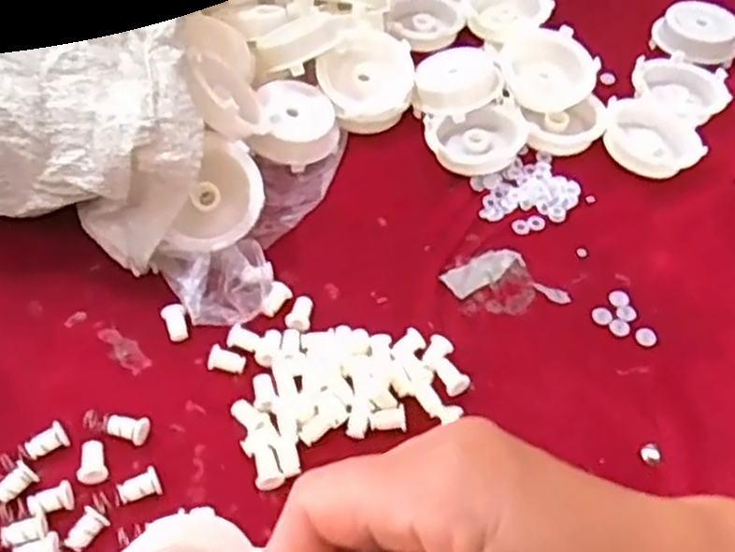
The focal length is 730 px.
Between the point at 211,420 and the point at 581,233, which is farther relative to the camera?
the point at 581,233

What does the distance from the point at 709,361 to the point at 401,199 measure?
17.9cm

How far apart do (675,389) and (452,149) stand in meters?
0.185

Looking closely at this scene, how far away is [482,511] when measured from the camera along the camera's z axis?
18.0 cm

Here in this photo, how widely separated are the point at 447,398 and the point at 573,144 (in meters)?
0.193

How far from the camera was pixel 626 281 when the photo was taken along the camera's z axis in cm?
38.1

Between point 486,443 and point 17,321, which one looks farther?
point 17,321

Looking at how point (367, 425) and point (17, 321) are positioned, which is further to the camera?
point (17, 321)

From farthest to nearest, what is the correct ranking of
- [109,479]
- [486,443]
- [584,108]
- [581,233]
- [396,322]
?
[584,108] > [581,233] > [396,322] > [109,479] > [486,443]

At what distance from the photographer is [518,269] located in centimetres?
38.6

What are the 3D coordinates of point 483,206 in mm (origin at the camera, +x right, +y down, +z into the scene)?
(66, -39, 414)

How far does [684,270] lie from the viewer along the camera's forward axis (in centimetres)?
39.0

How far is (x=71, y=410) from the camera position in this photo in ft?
1.080

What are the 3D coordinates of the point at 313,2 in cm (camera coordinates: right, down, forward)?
(-3.6, -18.4, 49.4)

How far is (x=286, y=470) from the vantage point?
1.015 feet

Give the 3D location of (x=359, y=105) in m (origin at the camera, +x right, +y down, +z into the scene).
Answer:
(-0.005, -0.104, 0.448)

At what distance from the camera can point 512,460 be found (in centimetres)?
19.6

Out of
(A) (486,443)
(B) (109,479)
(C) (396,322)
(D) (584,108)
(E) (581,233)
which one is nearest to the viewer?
(A) (486,443)

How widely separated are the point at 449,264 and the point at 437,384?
76 millimetres

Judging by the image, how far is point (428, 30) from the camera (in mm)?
518

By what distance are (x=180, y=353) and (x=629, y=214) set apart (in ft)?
0.830

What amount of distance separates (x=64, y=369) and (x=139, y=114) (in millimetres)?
124

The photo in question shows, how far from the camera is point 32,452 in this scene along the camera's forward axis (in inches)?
12.08
